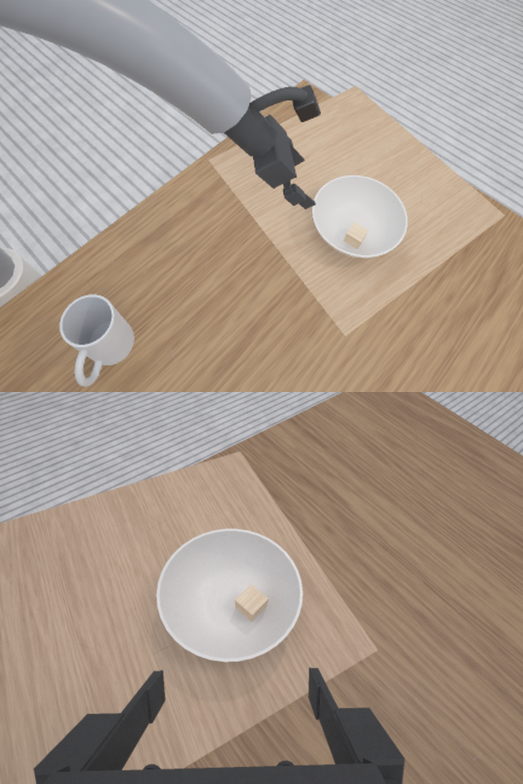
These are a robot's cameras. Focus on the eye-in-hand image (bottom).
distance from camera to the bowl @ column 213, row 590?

~333 mm

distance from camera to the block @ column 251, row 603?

~298 mm

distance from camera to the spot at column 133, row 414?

~1391 mm

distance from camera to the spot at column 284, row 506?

~405 mm

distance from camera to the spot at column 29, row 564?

~333 mm

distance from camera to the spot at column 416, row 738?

~284 mm

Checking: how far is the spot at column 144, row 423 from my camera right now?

~1368 mm

